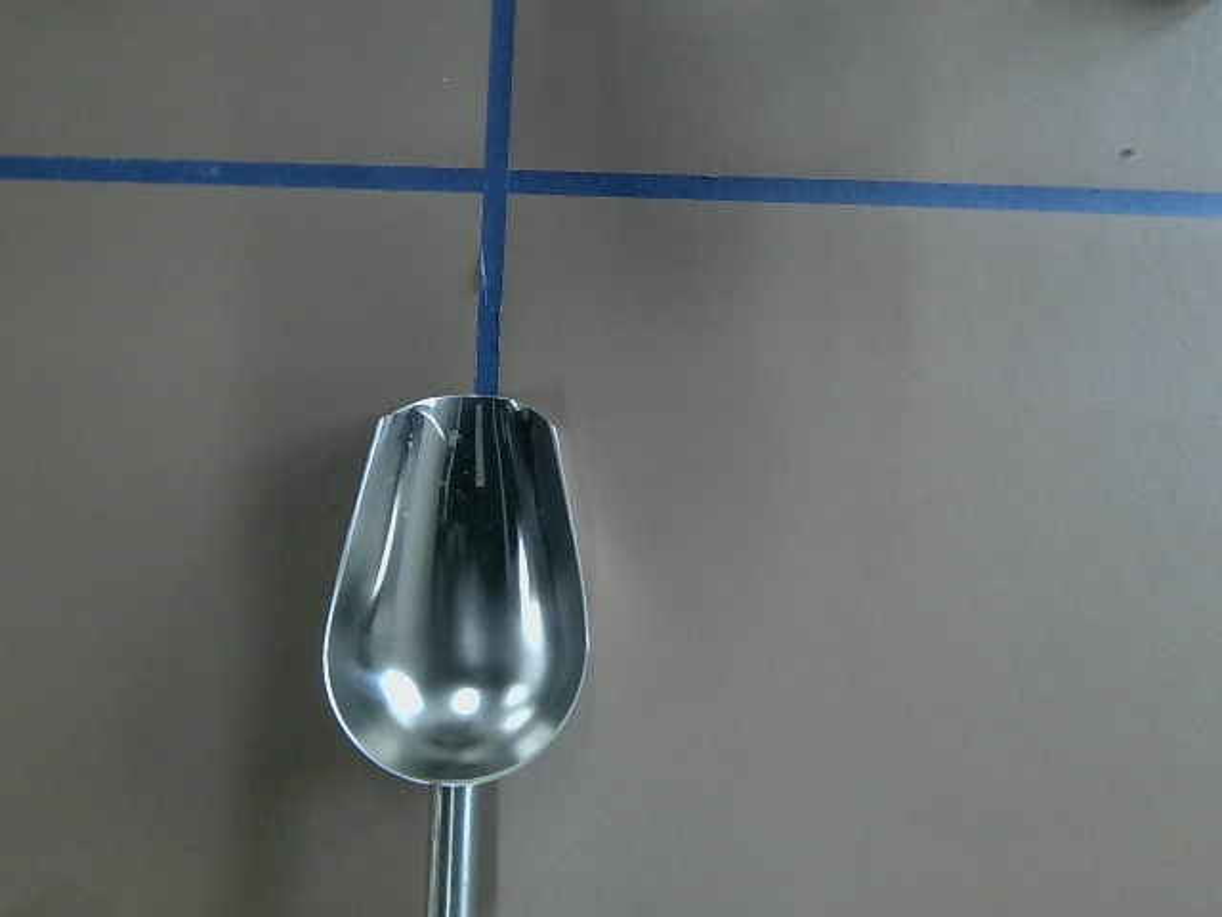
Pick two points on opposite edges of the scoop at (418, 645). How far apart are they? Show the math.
Physical size ≈ 9.8 cm
Endpoints: (327, 626), (581, 680)
Size in pixels = √((581 - 327)² + (680 - 626)²) = 260 px
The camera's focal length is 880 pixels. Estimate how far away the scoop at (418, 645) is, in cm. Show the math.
Distance = focal length × physical size / size in pixels = 880 × 9.8 / 260 = 33.2 cm
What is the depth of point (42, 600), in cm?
37.1
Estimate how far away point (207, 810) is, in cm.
36.9
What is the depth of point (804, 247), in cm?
36.9
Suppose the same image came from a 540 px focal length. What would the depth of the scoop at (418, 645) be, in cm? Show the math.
Distance = focal length × physical size / size in pixels = 540 × 9.8 / 260 = 20.4 cm
